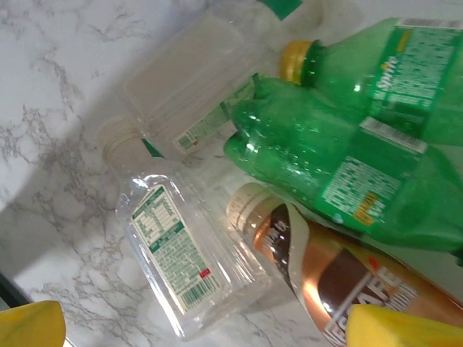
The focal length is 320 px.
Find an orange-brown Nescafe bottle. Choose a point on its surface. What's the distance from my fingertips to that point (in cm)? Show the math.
Where the fingertips would meet: at (205, 319), depth ≈ 9.3 cm
Orange-brown Nescafe bottle: at (334, 274), depth ≈ 15.8 cm
Forward = object depth − fingertip depth = 15.8 − 9.3 = 6.5 cm
Right of the fingertips ≈ 6.5 cm
Down from the fingertips ≈ 0.3 cm
Total distance = √(forward² + right² + down²) = √(6.5² + 6.5² + 0.3²) = 9.2 cm
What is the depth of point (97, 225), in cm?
27.9
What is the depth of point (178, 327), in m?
0.177
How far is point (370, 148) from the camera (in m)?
0.154
